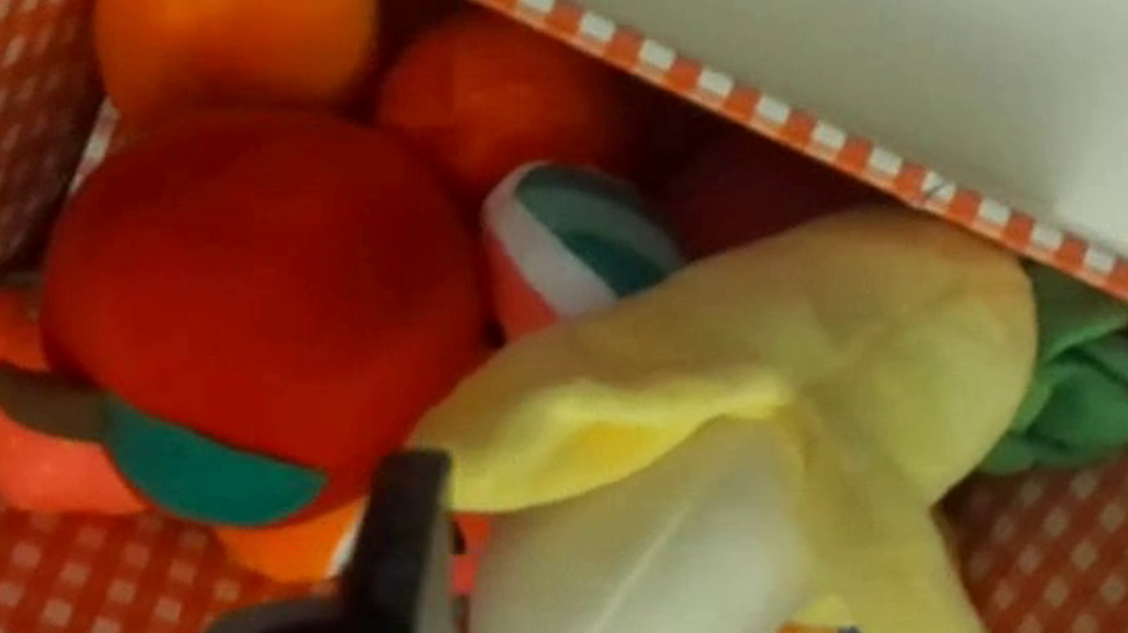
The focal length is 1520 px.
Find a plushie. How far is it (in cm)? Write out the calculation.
Position in the image: (263, 303)
Edges: (135, 492), (374, 128)
Size in pixels = sqrt((374 - 135)^2 + (492 - 128)^2) = 435 px
Real size ≈ 7.8 cm
Distance from the camera = focal length * real size / size in pixels = 1520 * 7.8 / 435 = 27.3 cm
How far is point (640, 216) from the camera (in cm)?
29.0
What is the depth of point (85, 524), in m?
0.339
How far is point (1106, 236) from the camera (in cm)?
37.0
